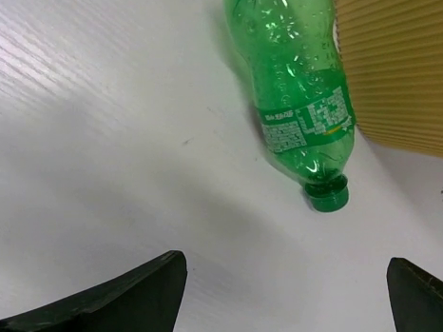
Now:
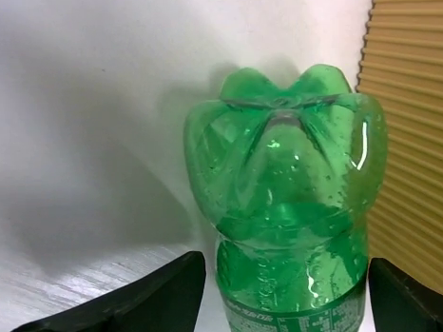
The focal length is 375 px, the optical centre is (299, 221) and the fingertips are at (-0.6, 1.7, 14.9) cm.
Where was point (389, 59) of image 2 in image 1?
out of view
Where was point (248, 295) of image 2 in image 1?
[273, 97]
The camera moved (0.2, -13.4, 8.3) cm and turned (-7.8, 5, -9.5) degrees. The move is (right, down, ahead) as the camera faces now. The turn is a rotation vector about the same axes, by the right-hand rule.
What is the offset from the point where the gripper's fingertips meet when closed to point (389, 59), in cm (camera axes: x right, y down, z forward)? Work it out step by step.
Same point in image 1: out of view, so can't triangulate
Depth by eye ≈ 14.6 cm
Right of the camera = (x - centre x) * depth / focal length = (389 - 299) * 14.6 / 375 = 3.5 cm
Down from the camera = (y - centre y) * depth / focal length = (59 - 221) * 14.6 / 375 = -6.3 cm
From the fingertips = (right, down, depth) - fingertips = (3.5, -6.3, 14.6) - (-0.6, 1.7, 14.9) = (4.1, -8.0, -0.3) cm
Between the fingers? no
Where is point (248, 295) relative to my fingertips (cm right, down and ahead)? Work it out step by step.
Same point in image 1: (273, 97)
Lens distortion: small
With the camera's turn undone = (273, 97) rotated by (7.8, -5, 9.5) degrees = (264, 31)
Shift in y = 31 - 295 = -264 px
Pixels from centre = 31 - 221 = -190 px
Depth = (focal length * move down - pixels from centre * move ahead) / shift = (375 * (-13.4) - (-190) * 8.3) / (-264) = (-5025 - (-1577)) / (-264) = -3448 / (-264) = 13.1 cm
Right of the camera = (x - centre x) * depth / focal length = (248 - 299) * 13.1 / 375 = -1.8 cm
Down from the camera = (y - centre y) * depth / focal length = (295 - 221) * 13.1 / 375 = 2.6 cm
From the fingertips = (right, down, depth) - fingertips = (-1.8, 2.6, 13.1) - (-0.6, 1.7, 14.9) = (-1.2, 0.9, -1.8) cm
Between the fingers? yes
